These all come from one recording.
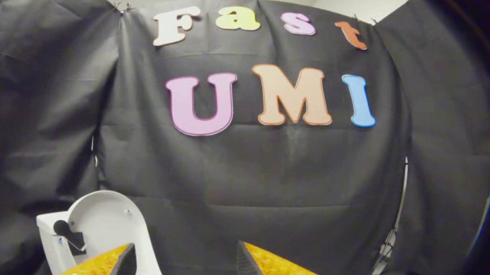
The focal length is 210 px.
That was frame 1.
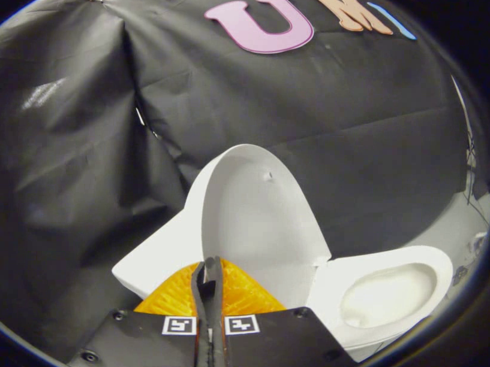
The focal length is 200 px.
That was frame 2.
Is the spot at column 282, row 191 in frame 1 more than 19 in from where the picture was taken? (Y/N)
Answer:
Y.
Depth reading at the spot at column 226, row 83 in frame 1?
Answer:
~34.9 in.
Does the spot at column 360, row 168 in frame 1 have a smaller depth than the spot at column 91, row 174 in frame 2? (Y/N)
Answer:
N.
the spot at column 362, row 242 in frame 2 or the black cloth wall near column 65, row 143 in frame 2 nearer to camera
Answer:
The black cloth wall near column 65, row 143 in frame 2.
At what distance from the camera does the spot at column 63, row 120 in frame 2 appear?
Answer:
~11.1 in.
